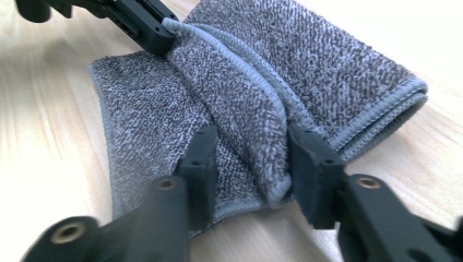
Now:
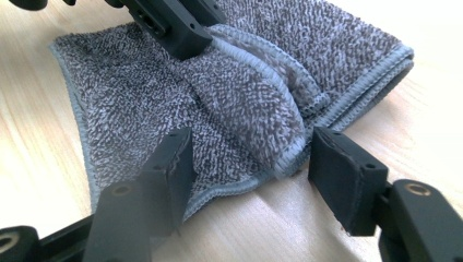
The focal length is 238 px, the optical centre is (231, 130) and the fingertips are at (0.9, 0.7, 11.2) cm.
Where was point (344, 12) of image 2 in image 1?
[355, 41]
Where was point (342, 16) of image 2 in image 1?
[351, 46]
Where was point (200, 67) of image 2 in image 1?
[216, 89]
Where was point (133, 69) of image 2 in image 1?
[157, 92]
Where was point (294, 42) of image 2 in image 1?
[302, 69]
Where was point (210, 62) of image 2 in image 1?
[225, 84]
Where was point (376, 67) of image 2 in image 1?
[379, 102]
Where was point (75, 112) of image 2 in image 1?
[105, 129]
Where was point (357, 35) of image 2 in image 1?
[364, 67]
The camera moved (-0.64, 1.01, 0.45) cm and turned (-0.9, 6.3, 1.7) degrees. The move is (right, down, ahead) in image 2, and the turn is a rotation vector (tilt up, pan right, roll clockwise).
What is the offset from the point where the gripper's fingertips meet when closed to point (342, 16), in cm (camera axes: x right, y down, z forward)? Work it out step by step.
Match in image 1: (351, 46)
Lens distortion: small
Corrected for the turn = (351, 46) rotated by (0.9, -6.3, -1.7) degrees = (318, 43)
Disparity in y = 43 - 16 = 27 px
Pixels from centre = 43 - 130 = -87 px
Depth = (focal length * move down - pixels from centre * move ahead) / disparity = (238 * 1.01 - (-87) * 0.45) / 27 = (240.38 - (-39.15)) / 27 = 279.53 / 27 = 10.4 cm
Right of the camera = (x - centre x) * depth / focal length = (342 - 231) * 10.4 / 238 = 4.9 cm
Down from the camera = (y - centre y) * depth / focal length = (16 - 130) * 10.4 / 238 = -5.0 cm
From the fingertips = (right, down, depth) - fingertips = (4.9, -5.0, 10.4) - (0.9, 0.7, 11.2) = (4.0, -5.7, -0.8) cm
If I closed now, would that point be between the fingertips? no
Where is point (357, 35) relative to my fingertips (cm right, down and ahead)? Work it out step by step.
Match in image 1: (364, 67)
Lens distortion: small
Corrected for the turn = (364, 67) rotated by (0.9, -6.3, -1.7) degrees = (330, 63)
Disparity in y = 63 - 35 = 28 px
Pixels from centre = 63 - 130 = -67 px
Depth = (focal length * move down - pixels from centre * move ahead) / disparity = (238 * 1.01 - (-67) * 0.45) / 28 = (240.38 - (-30.15)) / 28 = 270.53 / 28 = 9.7 cm
Right of the camera = (x - centre x) * depth / focal length = (357 - 231) * 9.7 / 238 = 5.1 cm
Down from the camera = (y - centre y) * depth / focal length = (35 - 130) * 9.7 / 238 = -3.9 cm
From the fingertips = (right, down, depth) - fingertips = (5.1, -3.9, 9.7) - (0.9, 0.7, 11.2) = (4.2, -4.6, -1.5) cm
If I closed now, would that point be between the fingertips? no
